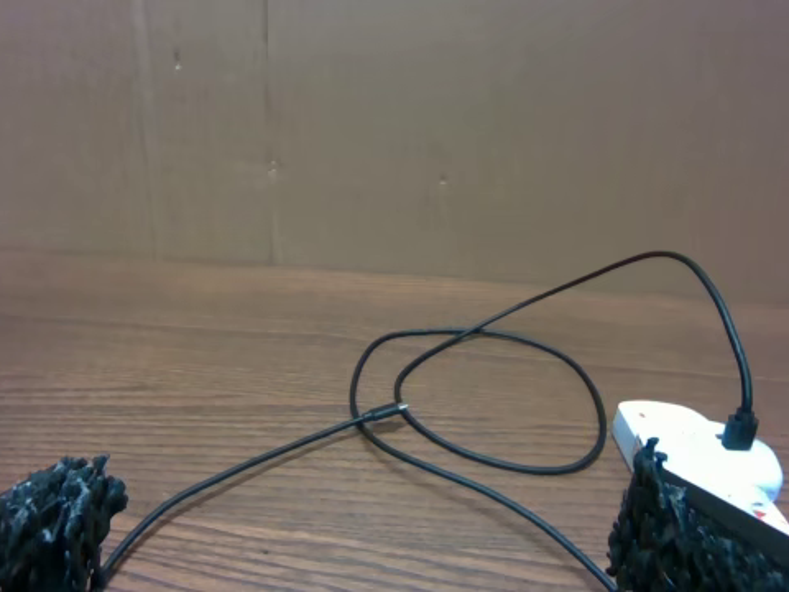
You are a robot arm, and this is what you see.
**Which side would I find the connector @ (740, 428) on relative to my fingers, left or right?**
right

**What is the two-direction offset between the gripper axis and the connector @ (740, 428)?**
right 19.9 cm and down 11.3 cm

